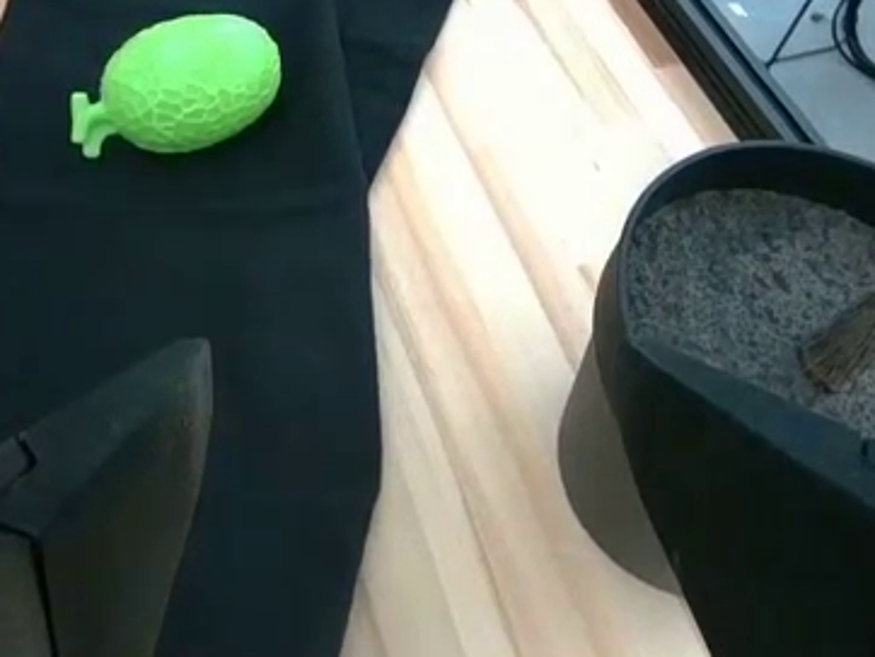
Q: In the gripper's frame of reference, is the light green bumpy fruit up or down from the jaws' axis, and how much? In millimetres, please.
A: up: 6
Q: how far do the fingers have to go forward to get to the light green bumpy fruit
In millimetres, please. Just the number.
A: 191
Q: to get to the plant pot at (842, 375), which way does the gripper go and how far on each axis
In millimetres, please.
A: right: 107, down: 41, forward: 68
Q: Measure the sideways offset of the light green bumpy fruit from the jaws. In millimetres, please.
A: left: 72
